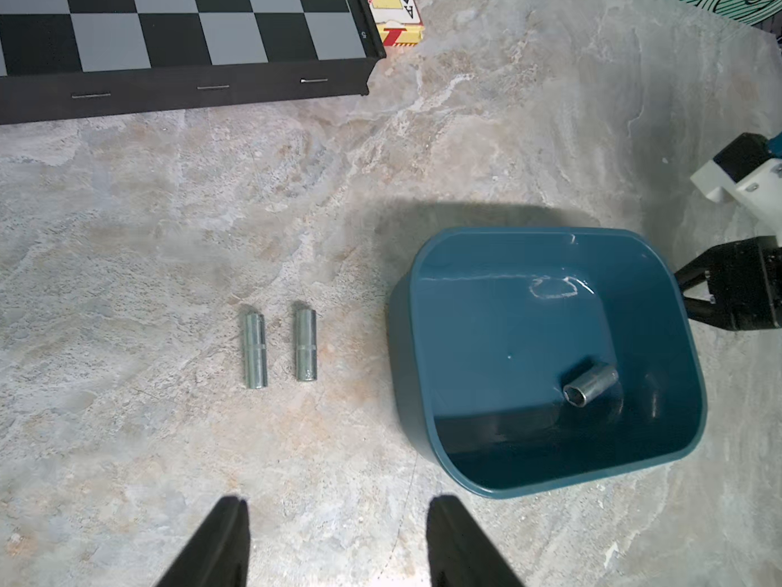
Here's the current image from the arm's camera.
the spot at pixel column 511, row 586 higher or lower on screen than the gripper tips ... Lower
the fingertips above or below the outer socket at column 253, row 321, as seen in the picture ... Below
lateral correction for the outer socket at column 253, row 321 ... Left
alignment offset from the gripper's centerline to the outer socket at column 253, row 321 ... 5.9 centimeters to the left; 4.2 centimeters down
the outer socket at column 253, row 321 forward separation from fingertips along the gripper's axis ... 16.5 centimeters
